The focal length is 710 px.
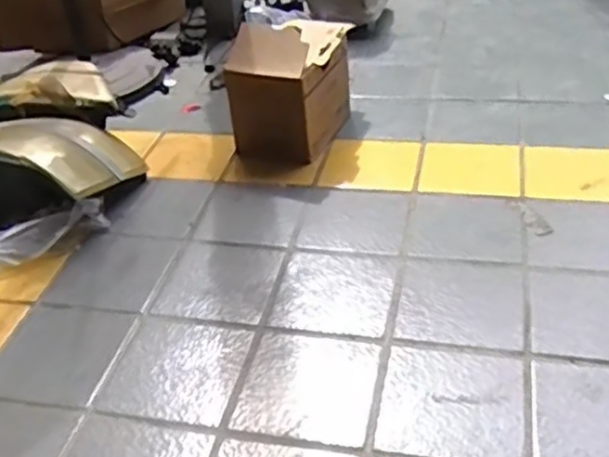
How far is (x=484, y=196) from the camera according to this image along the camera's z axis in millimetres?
1375

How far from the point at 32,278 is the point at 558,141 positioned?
1.086 meters

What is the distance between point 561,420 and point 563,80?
3.226 ft

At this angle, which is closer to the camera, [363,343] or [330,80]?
[363,343]

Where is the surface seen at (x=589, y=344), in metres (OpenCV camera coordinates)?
(0.422, 0.171, 1.059)

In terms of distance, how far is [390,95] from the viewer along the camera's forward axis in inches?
66.57

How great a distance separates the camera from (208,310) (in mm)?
1191

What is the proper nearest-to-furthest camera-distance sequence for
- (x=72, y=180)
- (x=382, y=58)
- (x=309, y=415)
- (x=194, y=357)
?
(x=309, y=415)
(x=194, y=357)
(x=72, y=180)
(x=382, y=58)

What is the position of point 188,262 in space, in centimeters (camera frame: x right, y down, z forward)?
(-20.8, 6.1, 127.9)

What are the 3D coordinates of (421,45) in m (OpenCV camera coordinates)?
(0.315, -0.493, 1.923)

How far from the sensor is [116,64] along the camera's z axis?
183.8 cm

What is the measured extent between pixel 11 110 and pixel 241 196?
1.702 ft

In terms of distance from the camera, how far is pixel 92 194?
1353mm

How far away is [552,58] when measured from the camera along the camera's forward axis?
1787 millimetres

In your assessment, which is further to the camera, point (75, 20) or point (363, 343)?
point (75, 20)

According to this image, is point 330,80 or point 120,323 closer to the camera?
point 120,323

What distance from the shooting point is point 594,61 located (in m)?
1.750

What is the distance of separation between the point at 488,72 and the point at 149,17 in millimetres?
965

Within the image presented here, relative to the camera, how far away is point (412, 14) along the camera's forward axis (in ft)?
6.823

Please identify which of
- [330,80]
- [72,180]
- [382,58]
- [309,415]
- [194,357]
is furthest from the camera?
[382,58]

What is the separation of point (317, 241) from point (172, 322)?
30.7cm

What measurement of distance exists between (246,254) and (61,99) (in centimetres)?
53.7

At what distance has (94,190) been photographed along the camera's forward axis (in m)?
1.352
